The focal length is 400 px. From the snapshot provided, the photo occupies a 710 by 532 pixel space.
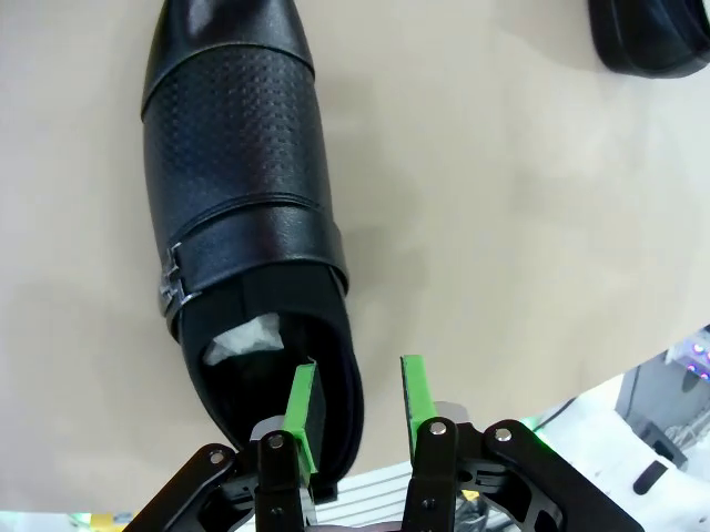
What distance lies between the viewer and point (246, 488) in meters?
0.097

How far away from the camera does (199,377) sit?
0.494ft

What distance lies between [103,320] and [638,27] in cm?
39.3

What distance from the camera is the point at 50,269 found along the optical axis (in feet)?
0.626

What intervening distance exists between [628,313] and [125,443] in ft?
1.474

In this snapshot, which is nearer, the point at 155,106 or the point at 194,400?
the point at 155,106

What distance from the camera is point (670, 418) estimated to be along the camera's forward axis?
2.137 m

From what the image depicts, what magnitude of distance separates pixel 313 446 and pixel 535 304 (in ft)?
0.759

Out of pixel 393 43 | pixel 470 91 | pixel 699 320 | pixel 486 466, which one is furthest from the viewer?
pixel 699 320

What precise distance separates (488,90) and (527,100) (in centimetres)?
3.1

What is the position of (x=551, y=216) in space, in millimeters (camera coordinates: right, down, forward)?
(141, -41, 268)

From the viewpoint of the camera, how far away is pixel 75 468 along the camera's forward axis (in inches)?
9.28

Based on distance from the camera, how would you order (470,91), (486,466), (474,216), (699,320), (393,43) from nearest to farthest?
(486,466) < (393,43) < (470,91) < (474,216) < (699,320)

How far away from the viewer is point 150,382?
0.757 feet

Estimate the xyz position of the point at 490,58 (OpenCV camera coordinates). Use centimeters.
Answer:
(8.3, -13.5, 21.8)

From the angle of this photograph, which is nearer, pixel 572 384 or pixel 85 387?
pixel 85 387

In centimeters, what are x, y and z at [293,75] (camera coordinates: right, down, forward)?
(-2.8, -8.5, 15.8)

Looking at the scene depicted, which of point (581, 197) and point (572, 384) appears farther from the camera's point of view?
point (572, 384)

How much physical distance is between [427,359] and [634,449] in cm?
38.5

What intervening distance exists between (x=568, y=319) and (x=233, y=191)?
0.939 ft

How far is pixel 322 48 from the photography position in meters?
0.195

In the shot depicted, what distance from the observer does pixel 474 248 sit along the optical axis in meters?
0.259

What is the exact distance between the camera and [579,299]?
11.93 inches
